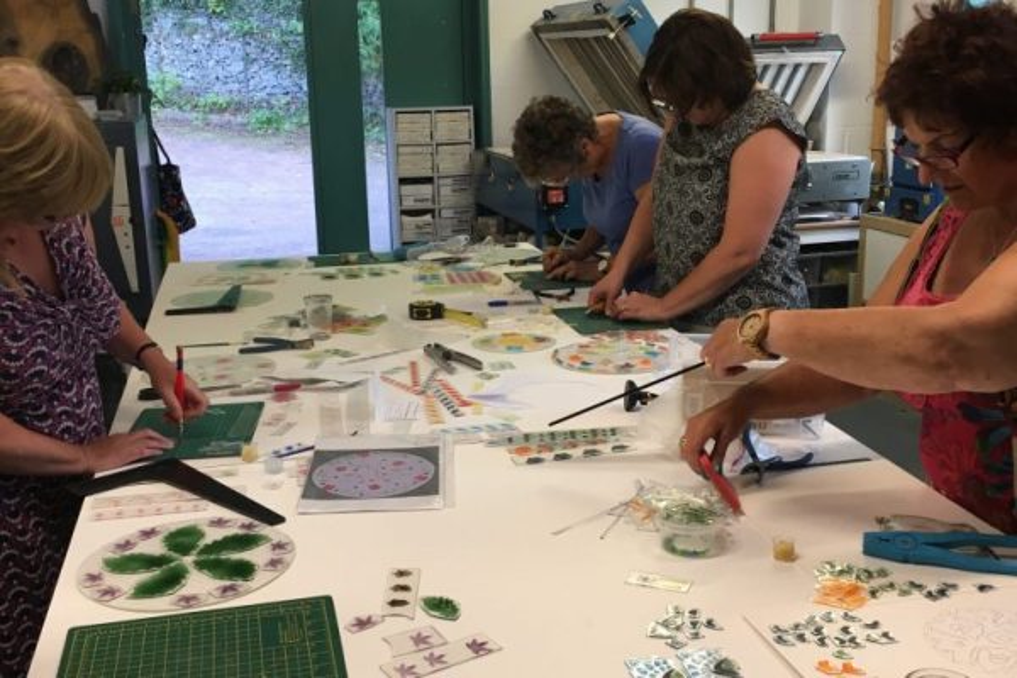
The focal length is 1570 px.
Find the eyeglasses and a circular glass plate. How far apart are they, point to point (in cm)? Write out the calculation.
Eyeglasses: pixel (931, 158), depth ~ 198.7 cm
Circular glass plate: pixel (185, 565), depth ~ 192.0 cm
Offset in the image plane ~ 106.0 cm
Depth offset = 198.7 - 192.0 = 6.7 cm
Total distance = sqrt(offset in the image plane**2 + depth offset**2) = sqrt(106.0**2 + 6.7**2) = 106.2 cm
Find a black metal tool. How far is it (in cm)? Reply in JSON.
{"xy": [180, 482], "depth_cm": 214.5}
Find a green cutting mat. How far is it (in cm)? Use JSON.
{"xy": [207, 429], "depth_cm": 237.4}
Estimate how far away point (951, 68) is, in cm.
192.2
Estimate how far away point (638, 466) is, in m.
2.20
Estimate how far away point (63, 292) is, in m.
2.35
